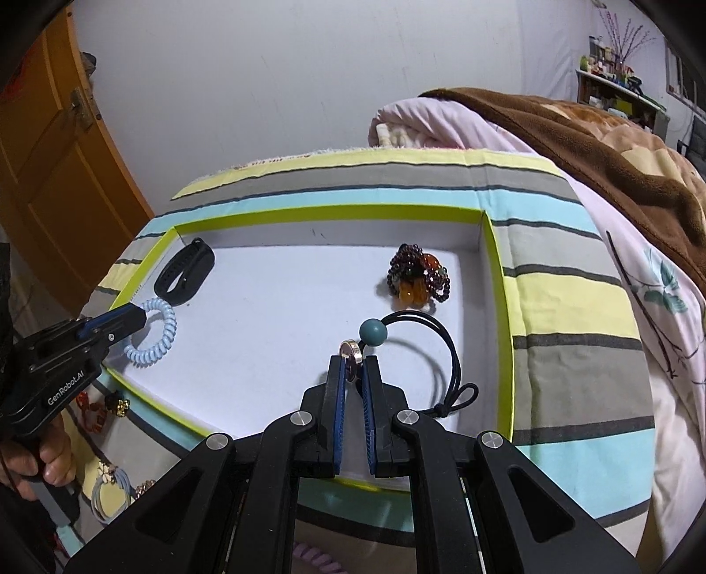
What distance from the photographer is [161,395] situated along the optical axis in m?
0.142

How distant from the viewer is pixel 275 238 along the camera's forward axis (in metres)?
0.207

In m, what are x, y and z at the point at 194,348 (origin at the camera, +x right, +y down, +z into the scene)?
(-0.108, 0.036, 0.163)

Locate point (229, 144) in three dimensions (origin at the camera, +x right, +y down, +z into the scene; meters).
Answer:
(-0.552, -0.690, 1.001)

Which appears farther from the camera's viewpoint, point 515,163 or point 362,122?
point 362,122

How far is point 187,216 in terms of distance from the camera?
12.09 inches

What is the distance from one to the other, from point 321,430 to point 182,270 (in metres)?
0.220

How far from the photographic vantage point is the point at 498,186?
210 mm

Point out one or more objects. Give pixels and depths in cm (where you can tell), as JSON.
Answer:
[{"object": "white hair tie", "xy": [110, 494]}, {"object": "black wristband", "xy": [185, 274], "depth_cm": 18.9}, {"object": "teal bead", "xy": [373, 331], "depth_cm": 12.6}, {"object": "pale blue spiral hair tie", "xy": [163, 329]}]

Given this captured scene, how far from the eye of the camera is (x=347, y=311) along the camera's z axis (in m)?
0.159

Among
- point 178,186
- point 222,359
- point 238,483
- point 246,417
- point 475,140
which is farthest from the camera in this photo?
point 178,186

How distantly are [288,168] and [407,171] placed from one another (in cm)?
15.6

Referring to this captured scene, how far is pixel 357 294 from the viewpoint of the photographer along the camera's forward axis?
0.165 metres

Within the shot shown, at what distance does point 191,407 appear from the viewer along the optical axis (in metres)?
0.134

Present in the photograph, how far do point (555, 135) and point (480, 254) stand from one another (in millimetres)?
427

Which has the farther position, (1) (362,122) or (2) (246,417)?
(1) (362,122)

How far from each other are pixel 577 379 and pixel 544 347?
0.027 meters

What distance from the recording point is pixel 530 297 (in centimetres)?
13.7
